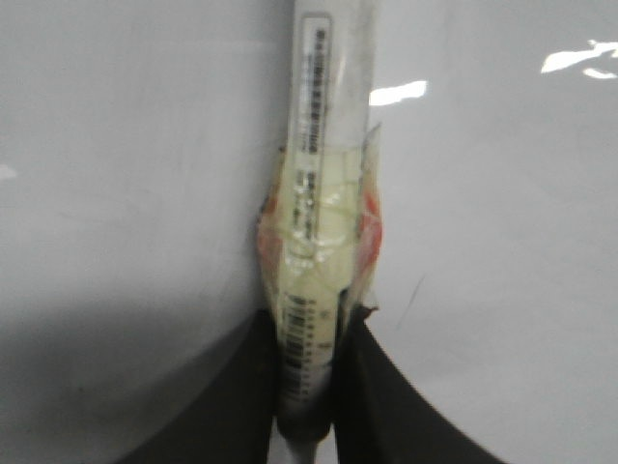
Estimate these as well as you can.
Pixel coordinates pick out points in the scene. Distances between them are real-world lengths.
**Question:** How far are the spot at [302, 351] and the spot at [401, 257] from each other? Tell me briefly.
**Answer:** I get 1.9 inches.

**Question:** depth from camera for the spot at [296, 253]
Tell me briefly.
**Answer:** Maybe 3.5 inches.

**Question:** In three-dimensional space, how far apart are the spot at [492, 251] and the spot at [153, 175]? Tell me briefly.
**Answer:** Just about 3.7 inches.

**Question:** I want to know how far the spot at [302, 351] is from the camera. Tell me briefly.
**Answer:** Roughly 3.8 inches from the viewpoint.

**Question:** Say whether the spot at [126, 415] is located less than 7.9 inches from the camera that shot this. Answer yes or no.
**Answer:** Yes

